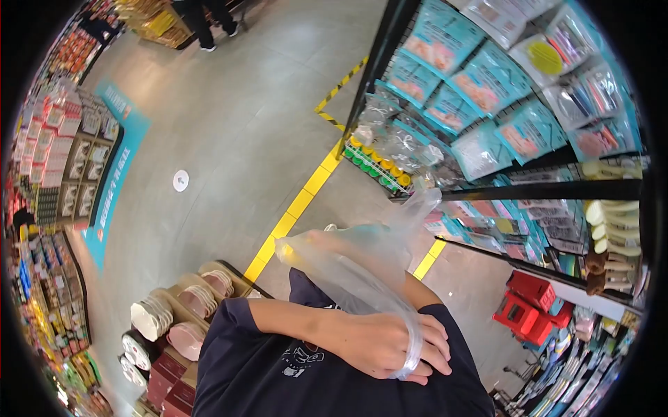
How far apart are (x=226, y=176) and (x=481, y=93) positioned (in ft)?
5.463

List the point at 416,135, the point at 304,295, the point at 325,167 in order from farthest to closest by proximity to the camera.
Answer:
the point at 325,167
the point at 416,135
the point at 304,295

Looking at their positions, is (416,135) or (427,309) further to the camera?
(416,135)

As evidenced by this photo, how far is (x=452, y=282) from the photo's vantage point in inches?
65.49

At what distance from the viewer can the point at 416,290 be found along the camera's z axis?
382mm

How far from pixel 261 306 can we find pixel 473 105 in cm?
59.3

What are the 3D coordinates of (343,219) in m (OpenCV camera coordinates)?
(0.095, 0.017, 1.573)

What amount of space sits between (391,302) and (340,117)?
155.8cm

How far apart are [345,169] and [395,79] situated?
104.2cm

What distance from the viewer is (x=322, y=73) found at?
1.496 m

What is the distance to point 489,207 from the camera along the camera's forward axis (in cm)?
61.9

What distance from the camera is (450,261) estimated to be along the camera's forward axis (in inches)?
64.46

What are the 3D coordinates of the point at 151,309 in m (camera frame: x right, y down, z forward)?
(-0.775, 0.401, 0.607)

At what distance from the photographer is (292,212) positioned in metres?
1.530

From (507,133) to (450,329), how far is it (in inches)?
17.77

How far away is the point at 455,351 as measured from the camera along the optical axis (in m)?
0.239

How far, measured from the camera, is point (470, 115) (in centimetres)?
43.7

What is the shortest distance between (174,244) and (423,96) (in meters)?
2.105

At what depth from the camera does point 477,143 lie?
19.56 inches

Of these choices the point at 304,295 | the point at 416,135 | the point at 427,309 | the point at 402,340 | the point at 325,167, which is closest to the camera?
the point at 402,340

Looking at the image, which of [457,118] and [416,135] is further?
[416,135]

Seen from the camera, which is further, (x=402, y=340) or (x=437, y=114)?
(x=437, y=114)

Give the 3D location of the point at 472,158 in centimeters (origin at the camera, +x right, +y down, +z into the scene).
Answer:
(43.2, -17.7, 53.0)
